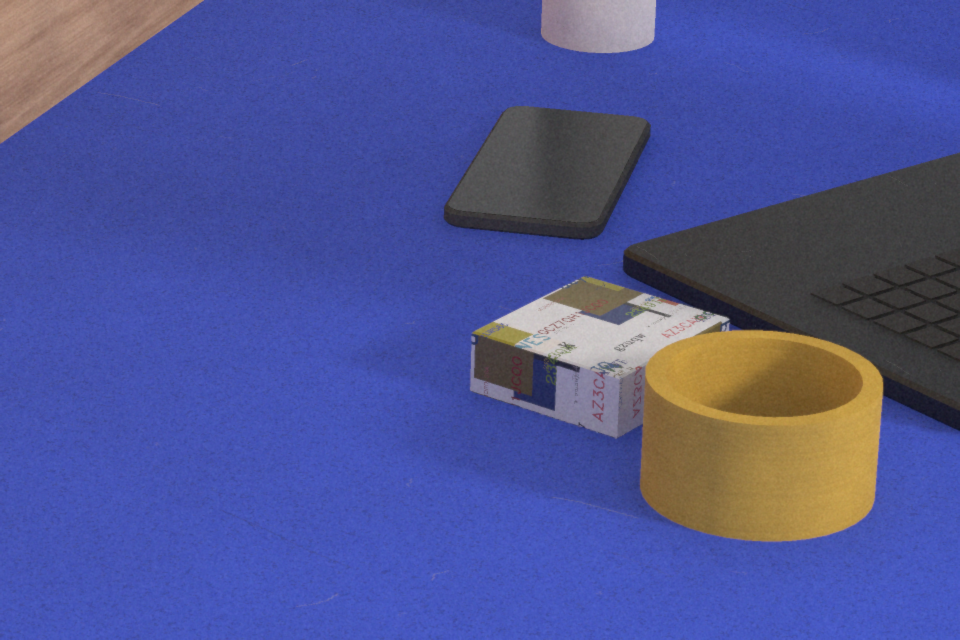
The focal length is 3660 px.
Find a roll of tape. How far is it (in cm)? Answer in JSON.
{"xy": [755, 454], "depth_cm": 136.9}
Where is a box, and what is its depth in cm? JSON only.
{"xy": [582, 353], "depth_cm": 147.5}
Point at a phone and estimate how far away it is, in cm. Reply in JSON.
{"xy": [548, 173], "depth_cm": 172.0}
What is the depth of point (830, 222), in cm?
166.0
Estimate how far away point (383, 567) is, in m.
1.354
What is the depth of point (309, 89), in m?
1.846
